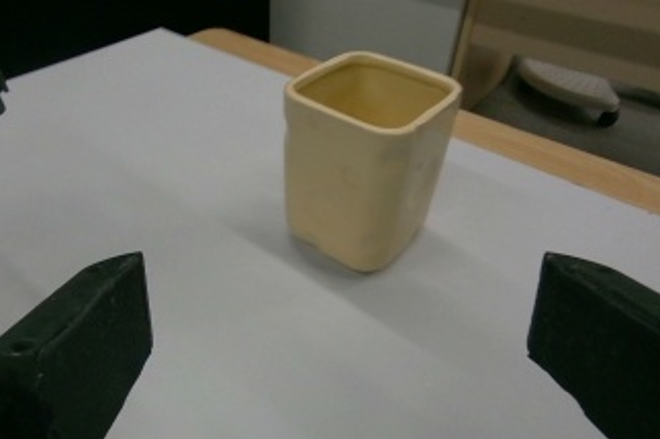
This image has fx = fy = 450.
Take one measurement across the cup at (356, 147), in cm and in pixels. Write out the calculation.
Real span ≈ 13.0 cm
Endpoints: (325, 253), (384, 56)
Span in pixels = √((384 - 325)² + (253 - 56)²) = 206 px
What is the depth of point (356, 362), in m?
0.248
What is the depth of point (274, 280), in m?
0.291
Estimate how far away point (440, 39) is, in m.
1.410
